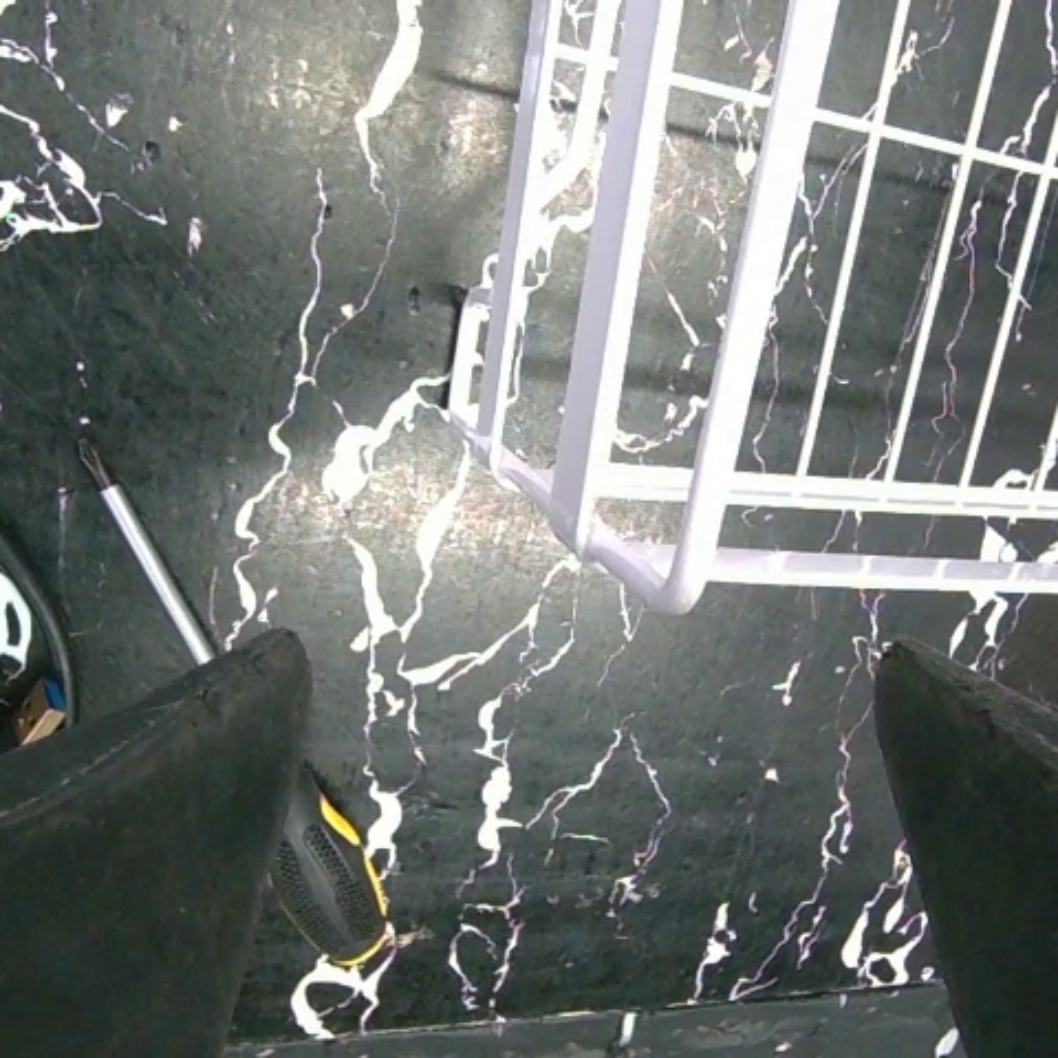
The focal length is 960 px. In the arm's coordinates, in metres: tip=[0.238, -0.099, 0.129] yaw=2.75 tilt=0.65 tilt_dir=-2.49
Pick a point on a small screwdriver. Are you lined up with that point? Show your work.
Small screwdriver: pixel (327, 882)
Spot straight below the gripper: (438, 472)
Offset right in the image ≈ -0.039 m
Offset up in the image ≈ -0.104 m
Image right, in the arm's axes = (cos(yaw), sin(yaw)) = (cos(2.75), sin(2.75)) = (-0.924, 0.382)
Image up, in the arm's axes = (-sin(yaw), cos(yaw)) = (-0.382, -0.924)
Move = offset right * image right + offset up * image up = -0.039 * (-0.924, 0.382) + (-0.104) * (-0.382, -0.924) = (0.076, 0.081) m
New position = tip + move = (0.238, -0.099) + (0.076, 0.081) = (0.314, -0.018) m
Distance to move = sqrt(0.076^2 + 0.081^2) = 0.111 m
Lined up (within 0.02 m)? 0.111 >= 0.02, so no
